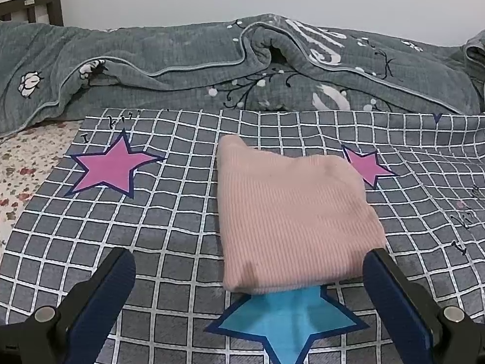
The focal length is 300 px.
Which one is farther, camera-wise: the dark slatted headboard at <50, 0> or the garment at <298, 222>?
The dark slatted headboard

How broad is the garment at <298, 222>? Use cm.
18.6 cm

Of the blue star at <284, 322> and the grey quilt at <20, 75>, which one is farther from the camera?
The grey quilt

